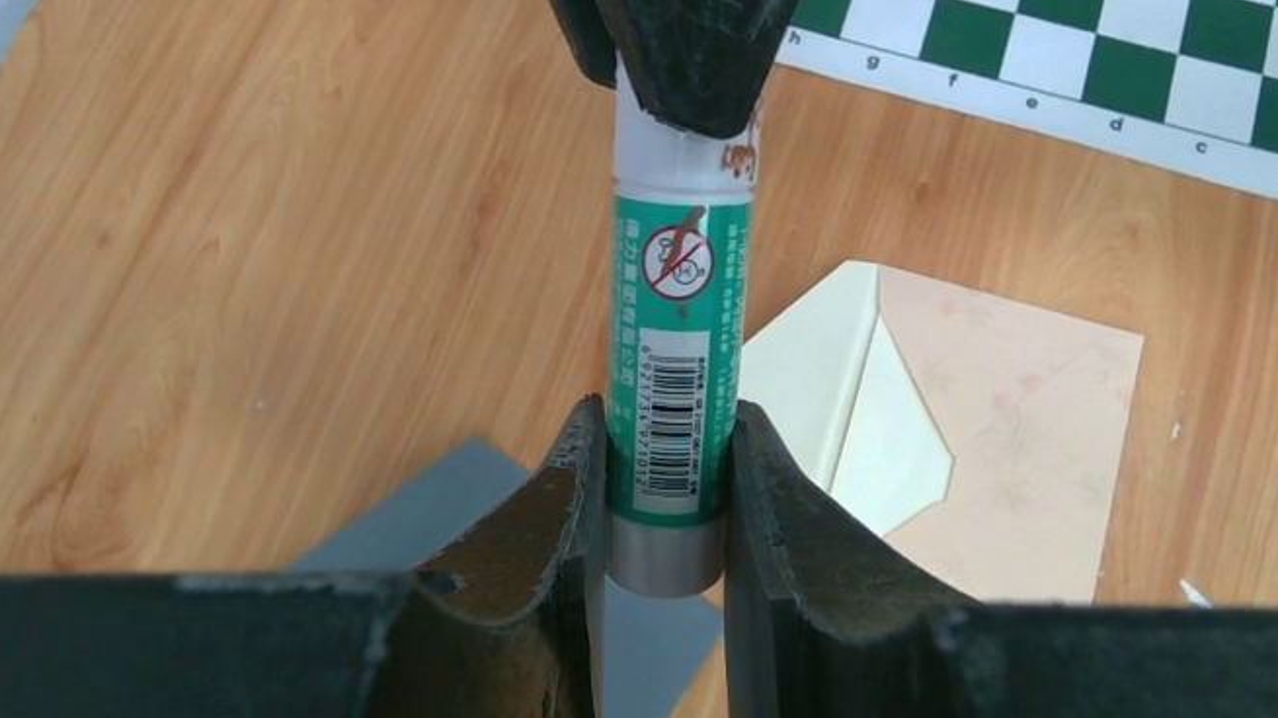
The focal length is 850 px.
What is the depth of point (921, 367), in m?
0.348
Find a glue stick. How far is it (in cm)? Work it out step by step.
Pixel: (687, 174)
Edges: (611, 331), (741, 335)
Size in pixels = sqrt((741 - 611)^2 + (335 - 331)^2) = 130 px
True size ≈ 1.8 cm
Depth = focal length * true size / size in pixels = 850 * 1.8 / 130 = 11.8 cm
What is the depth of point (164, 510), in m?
0.349
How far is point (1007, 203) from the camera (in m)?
0.367
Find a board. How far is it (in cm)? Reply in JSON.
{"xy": [1204, 8], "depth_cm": 38.6}
